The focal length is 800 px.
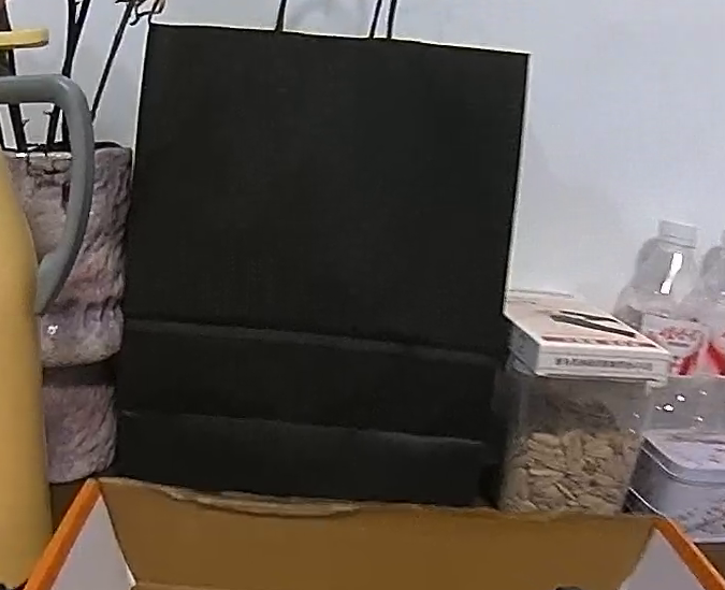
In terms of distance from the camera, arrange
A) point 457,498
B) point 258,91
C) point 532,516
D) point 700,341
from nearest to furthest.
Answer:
point 532,516 < point 258,91 < point 457,498 < point 700,341

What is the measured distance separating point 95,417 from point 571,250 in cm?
39.8

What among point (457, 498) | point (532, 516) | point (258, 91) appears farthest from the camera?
point (457, 498)

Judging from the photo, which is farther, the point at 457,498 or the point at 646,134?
the point at 646,134

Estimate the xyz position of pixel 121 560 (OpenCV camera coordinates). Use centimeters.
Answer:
(-13.2, 14.5, 40.8)

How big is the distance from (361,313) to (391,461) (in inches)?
4.18

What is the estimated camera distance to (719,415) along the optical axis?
63.0cm

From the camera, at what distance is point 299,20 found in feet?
1.958

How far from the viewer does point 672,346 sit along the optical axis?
612mm

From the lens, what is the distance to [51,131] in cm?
48.3

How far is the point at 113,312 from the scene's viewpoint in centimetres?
53.4

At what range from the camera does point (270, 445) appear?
54.3 centimetres

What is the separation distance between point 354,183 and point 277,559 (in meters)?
0.241

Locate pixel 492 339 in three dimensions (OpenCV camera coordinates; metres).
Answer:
(0.087, 0.029, 0.533)

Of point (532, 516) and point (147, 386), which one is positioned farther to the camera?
point (147, 386)

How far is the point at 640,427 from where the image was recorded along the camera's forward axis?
1.814ft

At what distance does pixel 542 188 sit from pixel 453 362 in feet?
0.609

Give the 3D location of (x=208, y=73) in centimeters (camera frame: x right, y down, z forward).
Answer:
(-9.7, -14.6, 50.3)

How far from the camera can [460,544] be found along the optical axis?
1.400ft

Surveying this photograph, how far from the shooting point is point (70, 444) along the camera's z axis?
53.9cm

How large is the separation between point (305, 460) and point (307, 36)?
0.288 metres

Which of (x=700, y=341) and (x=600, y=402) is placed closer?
(x=600, y=402)

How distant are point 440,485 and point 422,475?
0.050 ft
